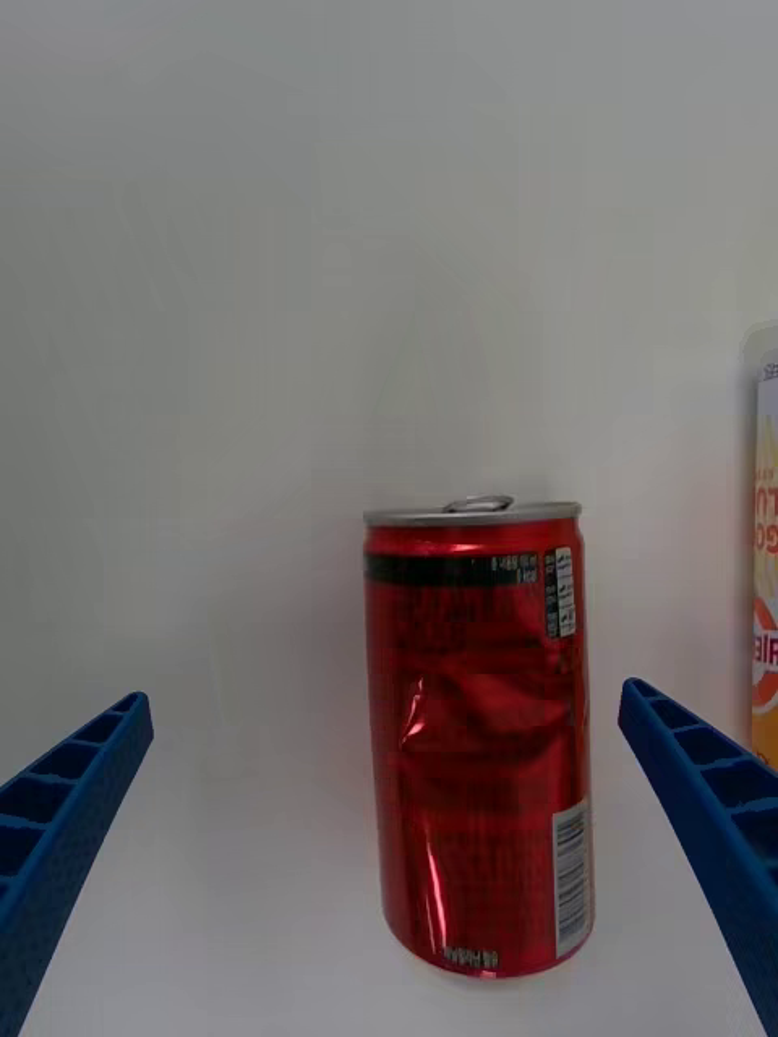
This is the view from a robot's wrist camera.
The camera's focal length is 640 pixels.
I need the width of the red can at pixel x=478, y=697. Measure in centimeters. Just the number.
4.8
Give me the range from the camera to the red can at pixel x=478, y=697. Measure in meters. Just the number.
0.131
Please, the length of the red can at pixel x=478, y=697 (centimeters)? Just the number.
11.4
